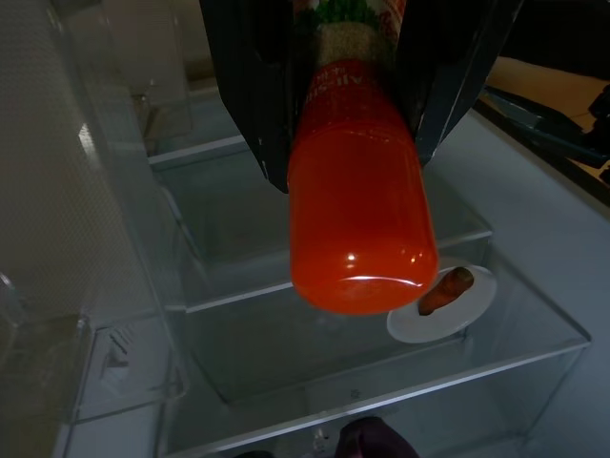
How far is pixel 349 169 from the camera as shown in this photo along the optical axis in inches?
2.46

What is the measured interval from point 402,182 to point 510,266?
53.2cm

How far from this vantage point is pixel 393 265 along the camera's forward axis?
0.196 ft

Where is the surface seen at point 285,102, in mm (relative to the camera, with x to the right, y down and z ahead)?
(-4, -25, 69)

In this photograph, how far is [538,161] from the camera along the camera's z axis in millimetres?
449

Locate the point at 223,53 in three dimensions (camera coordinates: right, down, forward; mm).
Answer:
(-14, -31, 64)

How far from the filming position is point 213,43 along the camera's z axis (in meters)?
0.064

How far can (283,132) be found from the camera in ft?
0.243

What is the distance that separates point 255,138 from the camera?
0.075 meters

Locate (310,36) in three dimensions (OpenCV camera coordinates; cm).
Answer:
(0.1, -4.3, 8.1)

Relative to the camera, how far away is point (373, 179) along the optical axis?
0.062m

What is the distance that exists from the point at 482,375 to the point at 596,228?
7.65 inches

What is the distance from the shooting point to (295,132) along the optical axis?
0.243ft

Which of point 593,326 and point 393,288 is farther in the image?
point 593,326

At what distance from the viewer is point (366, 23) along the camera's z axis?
80mm

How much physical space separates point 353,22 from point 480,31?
2.8cm

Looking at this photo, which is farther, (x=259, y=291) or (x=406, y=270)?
(x=259, y=291)

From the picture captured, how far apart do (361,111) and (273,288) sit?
1.516ft

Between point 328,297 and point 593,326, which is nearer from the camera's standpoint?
point 328,297

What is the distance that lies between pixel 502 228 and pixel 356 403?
0.310 metres
